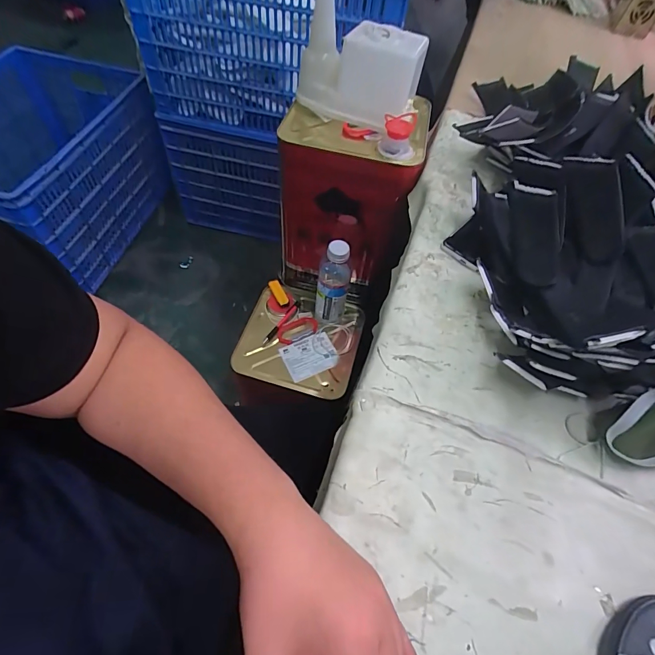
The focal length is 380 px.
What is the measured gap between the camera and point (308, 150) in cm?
62.3

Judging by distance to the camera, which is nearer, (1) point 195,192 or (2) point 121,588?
(2) point 121,588

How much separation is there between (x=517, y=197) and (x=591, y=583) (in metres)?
0.38

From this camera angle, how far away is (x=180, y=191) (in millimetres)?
1458

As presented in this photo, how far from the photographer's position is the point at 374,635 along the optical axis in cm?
22.5

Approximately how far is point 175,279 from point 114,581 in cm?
120.1

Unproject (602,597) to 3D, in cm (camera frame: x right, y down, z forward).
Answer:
(21.4, 21.0, 29.9)

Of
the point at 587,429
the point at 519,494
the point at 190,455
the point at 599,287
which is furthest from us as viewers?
the point at 599,287

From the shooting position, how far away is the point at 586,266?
0.43 meters

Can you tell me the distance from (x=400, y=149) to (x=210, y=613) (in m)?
0.67

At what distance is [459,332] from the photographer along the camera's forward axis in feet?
1.41

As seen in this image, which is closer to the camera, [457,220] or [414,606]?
[414,606]

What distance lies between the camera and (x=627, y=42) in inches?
39.61

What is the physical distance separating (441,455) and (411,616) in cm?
12.5

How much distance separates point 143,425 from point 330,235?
0.53 m

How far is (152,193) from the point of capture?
1.49 m

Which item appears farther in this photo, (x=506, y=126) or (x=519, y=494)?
(x=506, y=126)

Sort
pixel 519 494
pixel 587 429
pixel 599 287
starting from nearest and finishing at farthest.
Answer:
pixel 519 494
pixel 587 429
pixel 599 287

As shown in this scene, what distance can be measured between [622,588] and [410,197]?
1.735ft

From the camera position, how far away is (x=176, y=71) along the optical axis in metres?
1.13

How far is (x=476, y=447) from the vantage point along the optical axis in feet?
1.17

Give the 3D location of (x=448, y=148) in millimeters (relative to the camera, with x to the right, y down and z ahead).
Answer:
(205, -302, 648)

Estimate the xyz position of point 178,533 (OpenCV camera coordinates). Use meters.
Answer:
(-0.149, 0.205, 0.382)
